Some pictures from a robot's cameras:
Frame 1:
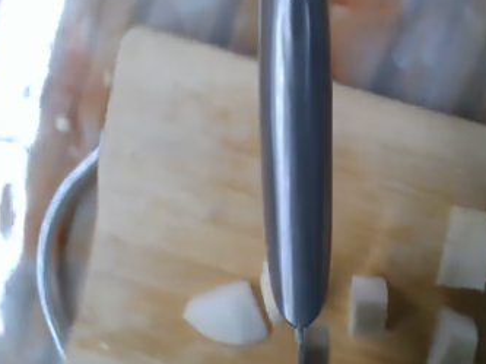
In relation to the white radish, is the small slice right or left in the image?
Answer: left
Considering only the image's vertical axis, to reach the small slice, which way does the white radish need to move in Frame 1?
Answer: down
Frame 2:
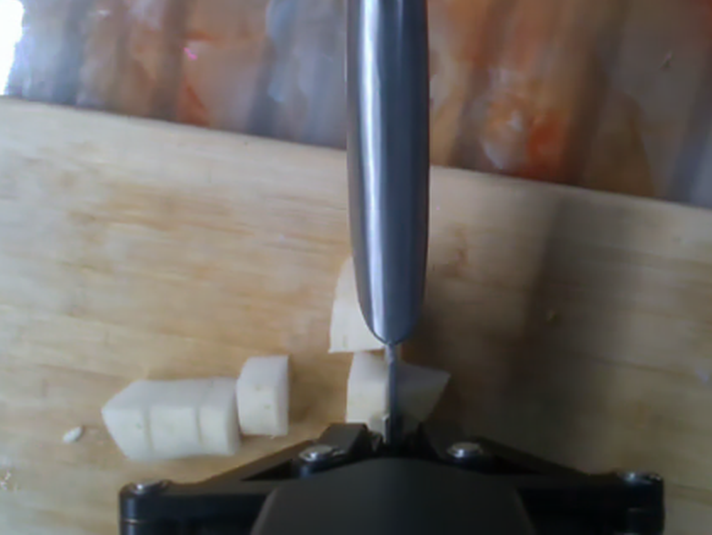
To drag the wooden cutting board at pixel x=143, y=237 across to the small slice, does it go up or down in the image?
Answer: down
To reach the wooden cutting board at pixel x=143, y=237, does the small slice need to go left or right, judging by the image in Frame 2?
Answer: left
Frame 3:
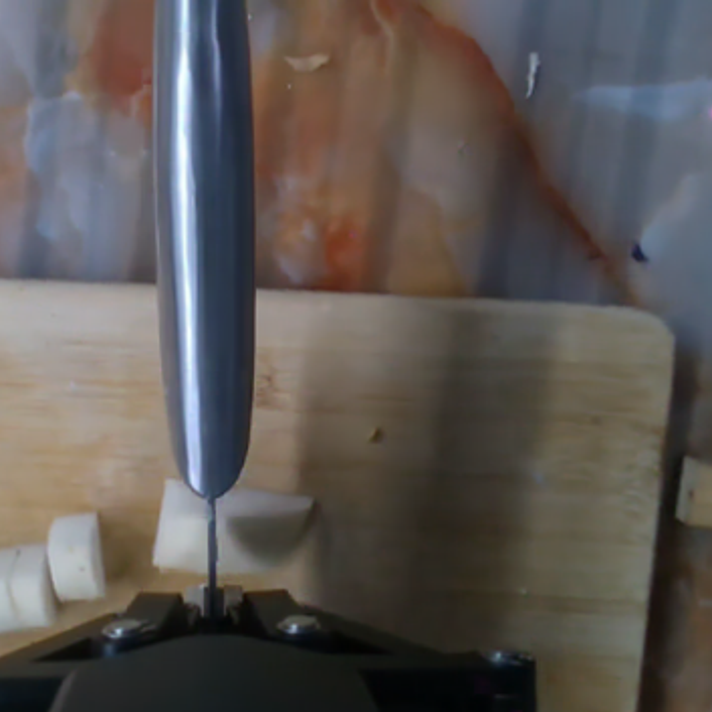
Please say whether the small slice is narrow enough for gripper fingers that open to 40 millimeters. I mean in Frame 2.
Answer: Yes
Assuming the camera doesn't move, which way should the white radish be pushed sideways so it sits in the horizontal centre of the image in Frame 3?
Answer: right
